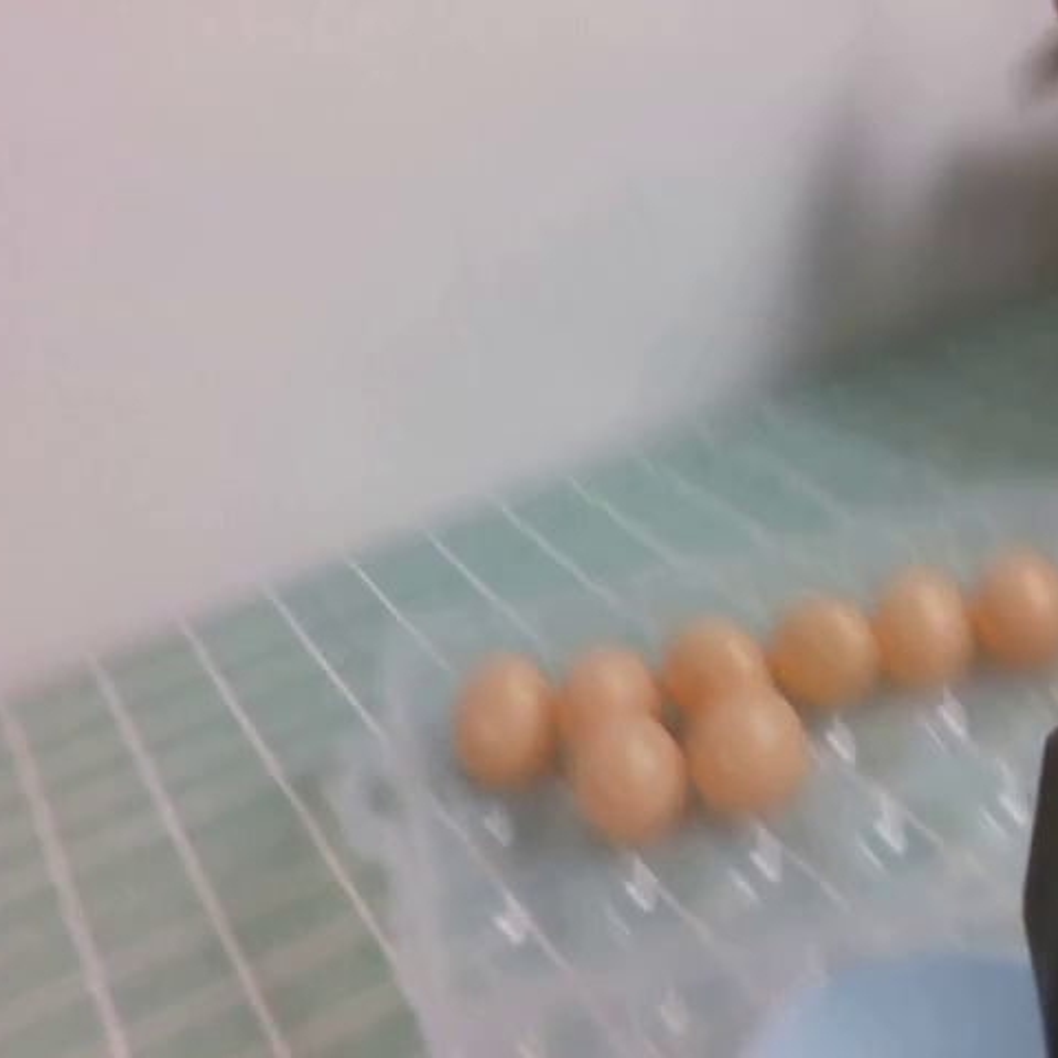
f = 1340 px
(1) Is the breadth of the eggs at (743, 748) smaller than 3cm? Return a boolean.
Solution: false
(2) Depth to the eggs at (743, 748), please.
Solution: approx. 50.7cm
